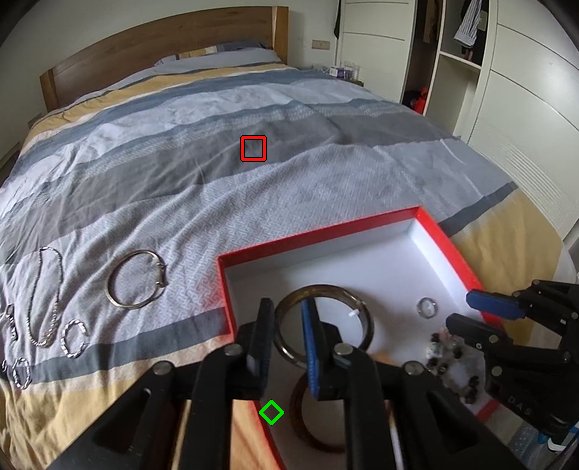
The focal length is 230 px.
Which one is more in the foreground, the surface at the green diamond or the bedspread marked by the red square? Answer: The surface at the green diamond.
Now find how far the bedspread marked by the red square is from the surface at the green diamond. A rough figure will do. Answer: 33 centimeters.
